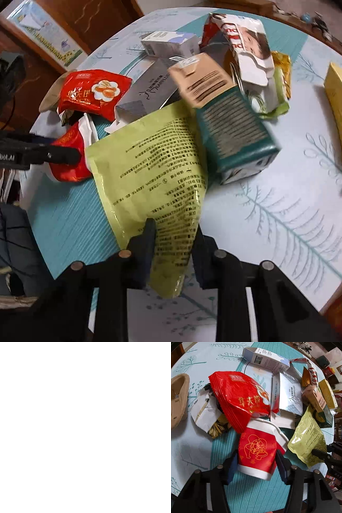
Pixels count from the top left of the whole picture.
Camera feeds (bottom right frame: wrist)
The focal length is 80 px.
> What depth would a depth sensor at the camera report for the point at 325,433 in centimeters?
around 18.7 centimetres
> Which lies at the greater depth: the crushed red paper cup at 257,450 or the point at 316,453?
the point at 316,453
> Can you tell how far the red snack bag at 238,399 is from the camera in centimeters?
around 8.4 centimetres
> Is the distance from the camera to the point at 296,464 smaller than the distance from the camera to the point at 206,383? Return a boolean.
false
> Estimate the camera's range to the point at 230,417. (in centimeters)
around 8.5 centimetres
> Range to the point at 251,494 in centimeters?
around 11.5 centimetres
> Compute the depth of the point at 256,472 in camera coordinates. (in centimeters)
around 8.9 centimetres
